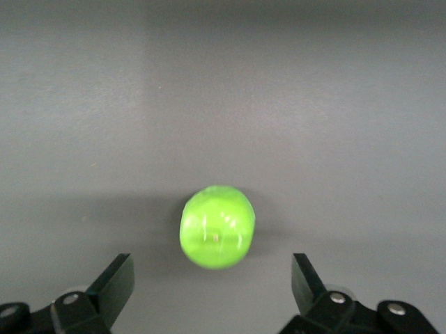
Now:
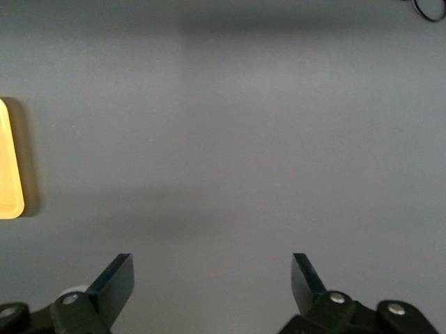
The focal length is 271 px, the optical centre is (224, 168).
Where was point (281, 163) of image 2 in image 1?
[329, 263]
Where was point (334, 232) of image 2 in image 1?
out of view
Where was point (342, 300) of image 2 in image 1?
on the gripper
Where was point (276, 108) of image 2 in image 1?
[321, 161]
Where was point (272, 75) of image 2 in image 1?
[314, 101]
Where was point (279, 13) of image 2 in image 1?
out of view
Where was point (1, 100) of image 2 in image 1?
out of view
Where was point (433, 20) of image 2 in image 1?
out of view
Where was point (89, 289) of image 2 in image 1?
on the gripper
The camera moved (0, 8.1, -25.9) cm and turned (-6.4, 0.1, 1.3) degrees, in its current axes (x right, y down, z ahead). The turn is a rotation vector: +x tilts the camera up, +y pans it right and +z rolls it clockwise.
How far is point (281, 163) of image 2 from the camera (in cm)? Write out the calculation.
In image 1: (329, 263)
Lens distortion: small
Without the rotation = (329, 263) rotated by (6.4, -0.1, -1.3) degrees = (327, 228)
Parallax in y = 228 - 163 = 65 px
Pixels from centre = 228 - 168 = 60 px
Depth = (focal length * move down - pixels from centre * move ahead) / parallax = (271 * 8.1 - 60 * (-25.9)) / 65 = (2195.1 - (-1554)) / 65 = 3749.1 / 65 = 57.7 cm
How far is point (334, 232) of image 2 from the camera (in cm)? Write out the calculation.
In image 1: out of view, so can't triangulate
Estimated depth ≈ 60.6 cm
